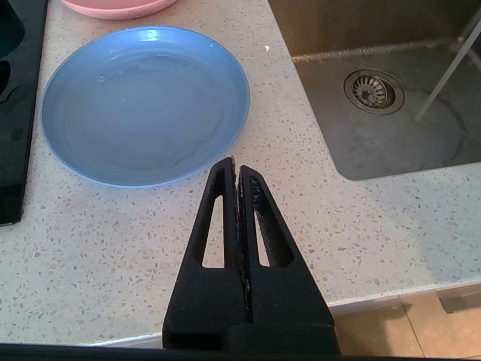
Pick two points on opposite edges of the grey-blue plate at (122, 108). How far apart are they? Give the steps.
Real size: about 21.1 cm
Edge pixels: (40, 112), (249, 102)
Size in pixels = sqrt((249 - 40)^2 + (112 - 102)^2) = 209 px
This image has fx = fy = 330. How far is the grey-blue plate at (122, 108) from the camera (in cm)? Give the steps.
Depth = focal length * real size / size in pixels = 330 * 21.1 / 209 = 33.3 cm
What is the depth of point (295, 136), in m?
0.335
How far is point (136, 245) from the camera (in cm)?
28.5
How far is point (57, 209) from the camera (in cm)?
30.4
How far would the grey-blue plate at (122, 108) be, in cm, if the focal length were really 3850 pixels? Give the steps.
Depth = focal length * real size / size in pixels = 3850 * 21.1 / 209 = 388.7 cm
